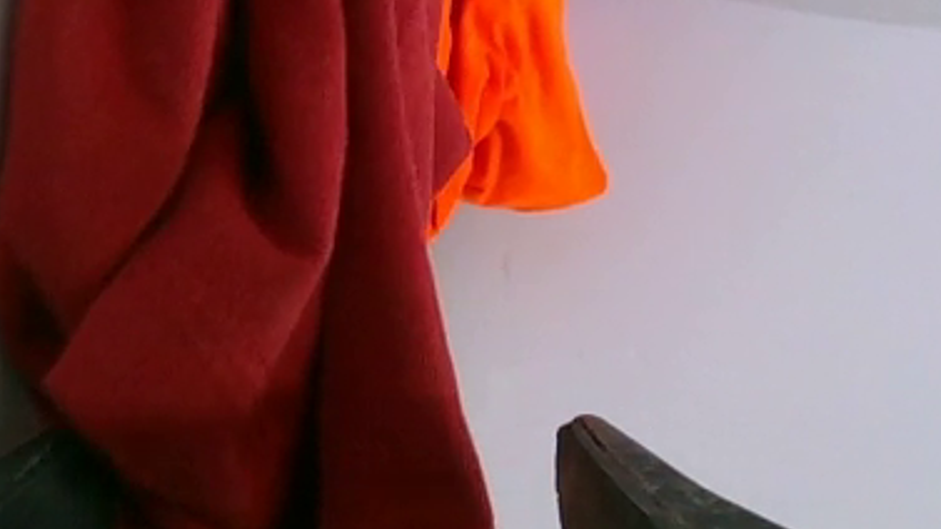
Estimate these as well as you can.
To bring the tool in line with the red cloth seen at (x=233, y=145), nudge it left.
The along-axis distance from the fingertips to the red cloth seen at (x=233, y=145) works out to 0.030 meters.
